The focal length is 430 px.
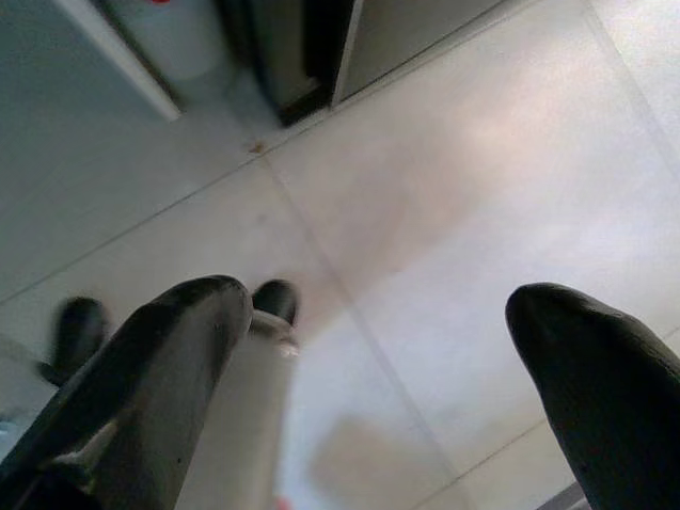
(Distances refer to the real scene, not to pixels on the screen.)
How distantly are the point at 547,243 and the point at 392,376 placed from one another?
31.7cm

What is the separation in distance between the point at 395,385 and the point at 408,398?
2.8 centimetres

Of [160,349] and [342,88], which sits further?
[342,88]

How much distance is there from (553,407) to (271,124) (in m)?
0.599

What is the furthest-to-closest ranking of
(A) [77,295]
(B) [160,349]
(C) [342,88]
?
(A) [77,295] > (C) [342,88] > (B) [160,349]

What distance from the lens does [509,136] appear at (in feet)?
2.160

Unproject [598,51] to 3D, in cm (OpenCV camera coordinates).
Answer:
(40.3, -31.8, 66.9)

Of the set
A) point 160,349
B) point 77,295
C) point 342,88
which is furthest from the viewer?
point 77,295

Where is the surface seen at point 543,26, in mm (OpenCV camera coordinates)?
(314, -353, 660)

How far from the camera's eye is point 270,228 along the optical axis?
63.0 centimetres

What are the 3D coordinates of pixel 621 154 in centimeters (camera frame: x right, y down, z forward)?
(44.1, -15.8, 67.1)

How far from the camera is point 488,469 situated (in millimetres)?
667

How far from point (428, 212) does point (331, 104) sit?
21.1 centimetres

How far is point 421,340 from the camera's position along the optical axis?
647 millimetres

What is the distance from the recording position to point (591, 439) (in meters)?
0.074

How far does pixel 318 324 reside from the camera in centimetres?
63.8

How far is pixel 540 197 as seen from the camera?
0.669 meters

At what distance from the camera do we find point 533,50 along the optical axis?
659 mm

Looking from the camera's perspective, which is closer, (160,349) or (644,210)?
(160,349)

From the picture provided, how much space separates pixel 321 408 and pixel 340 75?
458mm

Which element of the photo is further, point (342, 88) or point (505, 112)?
point (505, 112)

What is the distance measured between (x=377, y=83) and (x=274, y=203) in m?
0.231

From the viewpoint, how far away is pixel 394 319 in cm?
64.4
